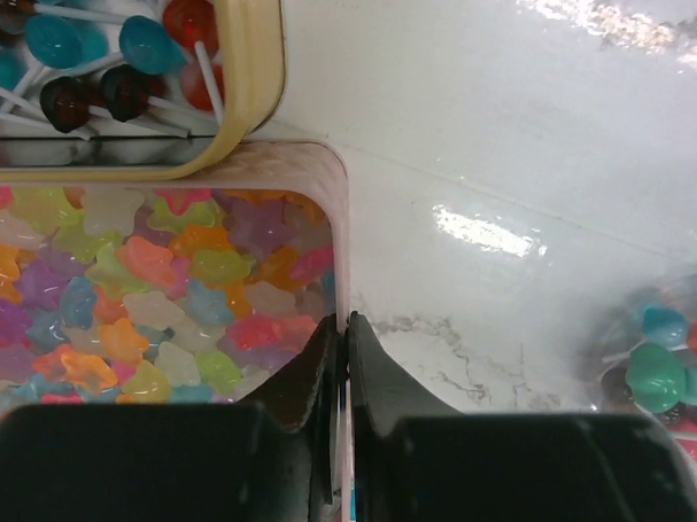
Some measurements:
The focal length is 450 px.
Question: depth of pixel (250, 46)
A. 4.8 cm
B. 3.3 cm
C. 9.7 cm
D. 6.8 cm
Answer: C

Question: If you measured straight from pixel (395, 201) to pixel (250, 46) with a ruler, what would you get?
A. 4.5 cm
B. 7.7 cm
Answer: B

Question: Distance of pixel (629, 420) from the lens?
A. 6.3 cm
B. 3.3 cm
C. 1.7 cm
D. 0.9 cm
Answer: B

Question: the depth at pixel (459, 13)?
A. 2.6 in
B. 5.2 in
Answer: B

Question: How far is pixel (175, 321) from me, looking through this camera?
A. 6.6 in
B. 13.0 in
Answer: A

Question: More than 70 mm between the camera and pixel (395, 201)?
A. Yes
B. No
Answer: A

